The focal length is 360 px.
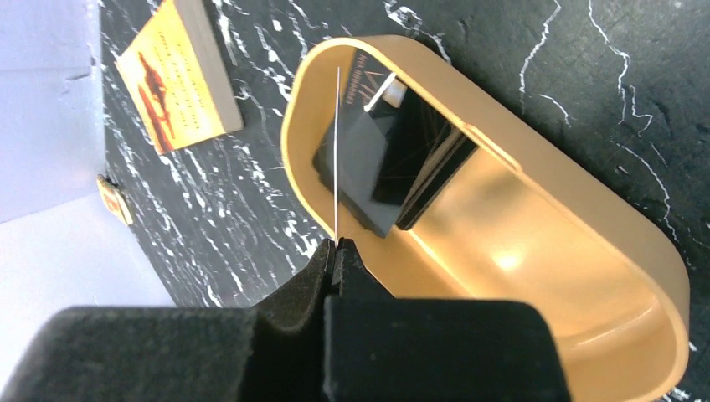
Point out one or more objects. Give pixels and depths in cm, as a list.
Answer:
- single thin card [339, 154]: 19.2 cm
- tan oval tray [536, 276]: 17.8 cm

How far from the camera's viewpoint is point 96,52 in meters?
0.485

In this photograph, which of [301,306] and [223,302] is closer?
[301,306]

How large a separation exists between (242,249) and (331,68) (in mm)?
286

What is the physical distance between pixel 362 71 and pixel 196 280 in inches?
20.59

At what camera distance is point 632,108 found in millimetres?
128

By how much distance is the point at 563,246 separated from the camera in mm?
163

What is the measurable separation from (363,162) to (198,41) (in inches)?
7.42

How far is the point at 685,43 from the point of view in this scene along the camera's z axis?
0.373ft

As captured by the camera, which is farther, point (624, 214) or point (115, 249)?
point (115, 249)

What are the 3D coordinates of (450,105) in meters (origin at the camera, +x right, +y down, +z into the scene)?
(0.035, -0.036, 0.132)

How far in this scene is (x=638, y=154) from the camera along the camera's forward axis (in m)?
0.132

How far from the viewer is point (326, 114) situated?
202mm

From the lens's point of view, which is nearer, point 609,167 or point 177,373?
point 177,373

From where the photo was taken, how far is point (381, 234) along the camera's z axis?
0.656 ft

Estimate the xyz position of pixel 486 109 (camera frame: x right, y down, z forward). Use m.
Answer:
(0.051, -0.037, 0.141)

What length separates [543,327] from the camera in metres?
0.032

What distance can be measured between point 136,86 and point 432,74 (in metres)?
0.361
